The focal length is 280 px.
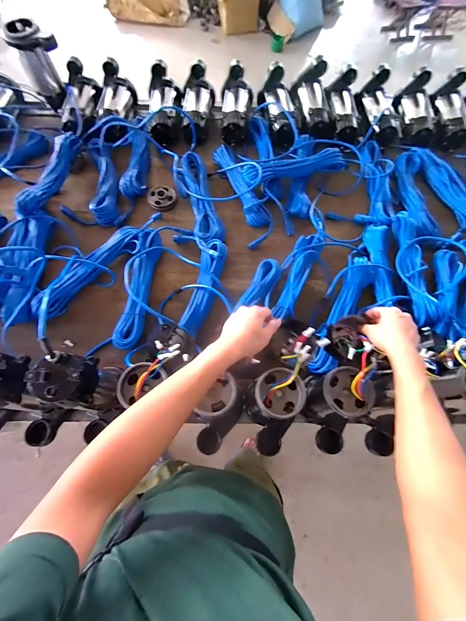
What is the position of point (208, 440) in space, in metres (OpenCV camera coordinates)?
(-0.054, 0.285, 0.608)

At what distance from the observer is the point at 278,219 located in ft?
2.801

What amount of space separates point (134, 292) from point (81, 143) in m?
0.646

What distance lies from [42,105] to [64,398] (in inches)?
51.98

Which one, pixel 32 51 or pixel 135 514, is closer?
pixel 135 514

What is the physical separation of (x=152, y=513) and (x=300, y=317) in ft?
1.849

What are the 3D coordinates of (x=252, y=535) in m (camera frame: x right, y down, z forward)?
(0.028, 0.320, 0.396)

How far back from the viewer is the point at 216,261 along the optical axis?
77.3 cm

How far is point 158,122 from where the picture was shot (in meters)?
0.975

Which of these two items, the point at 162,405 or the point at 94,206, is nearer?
the point at 162,405

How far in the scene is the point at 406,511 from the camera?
0.340 m

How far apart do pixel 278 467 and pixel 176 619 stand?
125.5cm

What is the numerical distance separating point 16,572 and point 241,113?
121.0cm

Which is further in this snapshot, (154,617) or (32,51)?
(32,51)

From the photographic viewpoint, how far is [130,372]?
0.533 m

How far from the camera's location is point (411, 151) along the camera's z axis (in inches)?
38.27

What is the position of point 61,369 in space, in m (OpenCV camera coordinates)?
(-0.291, 0.099, 0.471)

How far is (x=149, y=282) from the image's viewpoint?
2.548ft

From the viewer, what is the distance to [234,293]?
81.6 cm

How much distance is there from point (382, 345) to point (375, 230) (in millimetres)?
491

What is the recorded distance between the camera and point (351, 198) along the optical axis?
887 mm

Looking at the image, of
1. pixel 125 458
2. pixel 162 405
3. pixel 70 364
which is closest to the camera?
pixel 125 458

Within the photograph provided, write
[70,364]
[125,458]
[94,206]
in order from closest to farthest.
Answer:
1. [125,458]
2. [70,364]
3. [94,206]
